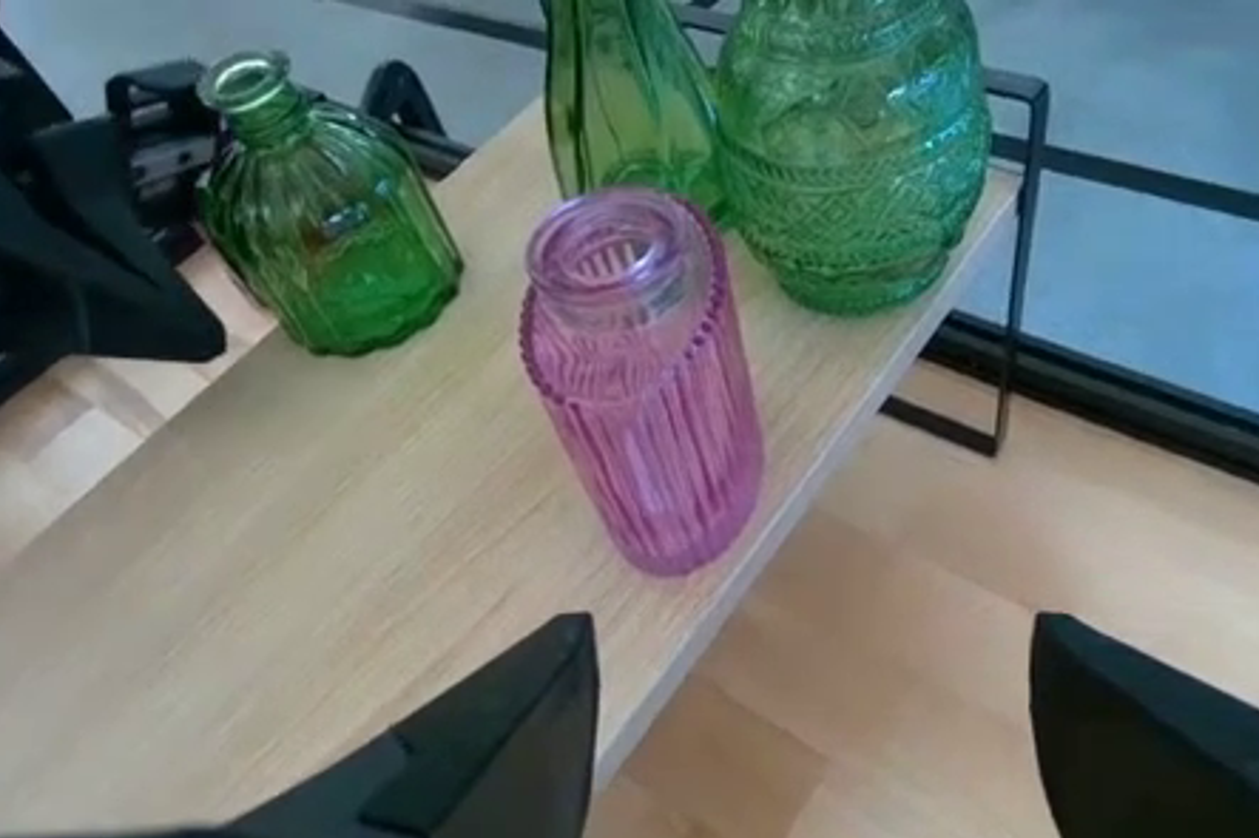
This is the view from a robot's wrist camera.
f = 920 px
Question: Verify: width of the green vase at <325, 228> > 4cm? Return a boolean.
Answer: True

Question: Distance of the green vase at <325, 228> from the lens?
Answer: Roughly 27.3cm.

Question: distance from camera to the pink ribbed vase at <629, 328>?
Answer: Roughly 18.5cm.

